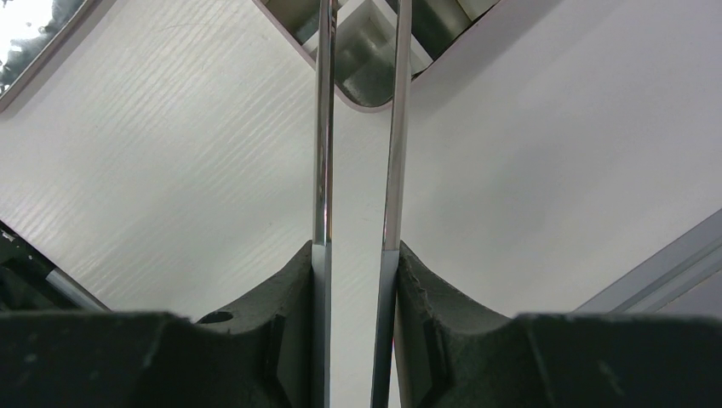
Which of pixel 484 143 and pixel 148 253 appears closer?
pixel 484 143

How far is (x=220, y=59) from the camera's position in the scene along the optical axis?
0.229 metres

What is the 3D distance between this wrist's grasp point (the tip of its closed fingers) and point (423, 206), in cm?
11.8

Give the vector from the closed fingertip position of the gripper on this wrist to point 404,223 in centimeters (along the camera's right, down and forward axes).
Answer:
(3.4, -0.4, 11.0)

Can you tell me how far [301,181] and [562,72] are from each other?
0.183m

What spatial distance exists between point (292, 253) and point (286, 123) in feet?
0.301

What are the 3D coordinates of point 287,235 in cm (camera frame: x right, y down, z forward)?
(-5.1, 2.1, 26.1)

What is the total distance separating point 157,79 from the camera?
0.761 ft

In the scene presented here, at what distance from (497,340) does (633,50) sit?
27.5cm

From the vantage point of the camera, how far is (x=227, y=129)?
0.241 meters

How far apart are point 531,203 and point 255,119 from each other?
196 mm

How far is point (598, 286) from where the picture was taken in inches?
10.83

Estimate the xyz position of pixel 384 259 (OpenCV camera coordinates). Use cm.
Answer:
(0.8, 1.8, 12.1)

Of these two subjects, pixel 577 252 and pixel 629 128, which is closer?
pixel 629 128

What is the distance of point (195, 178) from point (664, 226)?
13.11 inches

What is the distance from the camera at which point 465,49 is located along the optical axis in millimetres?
229

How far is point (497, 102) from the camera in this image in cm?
23.7

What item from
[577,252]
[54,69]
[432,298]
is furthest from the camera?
[577,252]

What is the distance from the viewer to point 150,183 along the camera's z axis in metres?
0.250

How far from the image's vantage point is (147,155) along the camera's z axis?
0.245 meters

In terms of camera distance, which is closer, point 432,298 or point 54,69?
point 432,298

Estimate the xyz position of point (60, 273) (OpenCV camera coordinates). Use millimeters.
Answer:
(-220, 50, 268)

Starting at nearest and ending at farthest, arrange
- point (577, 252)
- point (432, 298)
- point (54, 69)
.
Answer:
1. point (432, 298)
2. point (54, 69)
3. point (577, 252)

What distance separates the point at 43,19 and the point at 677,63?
1.287ft

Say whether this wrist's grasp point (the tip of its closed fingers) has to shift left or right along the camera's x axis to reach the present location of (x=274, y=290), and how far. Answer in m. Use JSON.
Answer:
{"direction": "left", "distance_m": 0.020}

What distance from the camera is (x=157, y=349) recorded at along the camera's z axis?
32mm

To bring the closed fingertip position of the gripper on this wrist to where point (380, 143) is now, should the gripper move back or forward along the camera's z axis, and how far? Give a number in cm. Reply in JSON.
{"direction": "forward", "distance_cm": 9.4}
